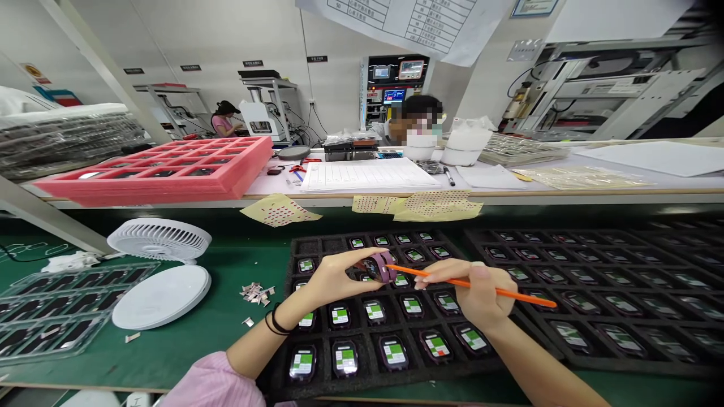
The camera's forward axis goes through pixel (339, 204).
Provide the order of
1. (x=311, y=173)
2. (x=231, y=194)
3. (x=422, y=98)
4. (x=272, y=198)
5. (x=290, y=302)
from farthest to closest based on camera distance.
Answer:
(x=422, y=98), (x=311, y=173), (x=272, y=198), (x=231, y=194), (x=290, y=302)

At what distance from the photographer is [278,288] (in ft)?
1.38

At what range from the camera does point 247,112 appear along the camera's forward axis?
79.56 inches

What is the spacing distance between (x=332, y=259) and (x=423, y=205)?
0.878 feet

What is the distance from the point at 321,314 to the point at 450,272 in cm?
28.5

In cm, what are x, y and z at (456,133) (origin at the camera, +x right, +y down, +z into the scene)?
(30.3, -24.5, 46.6)

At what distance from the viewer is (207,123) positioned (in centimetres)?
291.0

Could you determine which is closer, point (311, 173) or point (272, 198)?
point (272, 198)

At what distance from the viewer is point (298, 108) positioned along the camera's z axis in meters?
2.79

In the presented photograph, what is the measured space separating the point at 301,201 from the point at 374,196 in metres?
0.16

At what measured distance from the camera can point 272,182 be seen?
441 mm

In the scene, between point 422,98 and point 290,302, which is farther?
point 422,98

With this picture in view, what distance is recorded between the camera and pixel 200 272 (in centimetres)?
43.1

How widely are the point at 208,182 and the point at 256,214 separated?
0.501 ft

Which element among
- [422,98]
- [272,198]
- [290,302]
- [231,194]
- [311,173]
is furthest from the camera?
[422,98]

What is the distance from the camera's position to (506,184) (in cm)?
38.3

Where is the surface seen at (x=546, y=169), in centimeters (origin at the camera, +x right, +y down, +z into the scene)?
(51.8, -11.7, 44.8)

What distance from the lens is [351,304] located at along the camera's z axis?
1.162 feet

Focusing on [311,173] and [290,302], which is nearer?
[290,302]

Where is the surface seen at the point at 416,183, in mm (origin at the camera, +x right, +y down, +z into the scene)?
(169, -62, 391)

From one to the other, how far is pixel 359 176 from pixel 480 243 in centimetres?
41.0

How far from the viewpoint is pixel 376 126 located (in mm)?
1068

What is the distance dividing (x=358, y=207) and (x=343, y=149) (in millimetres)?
278
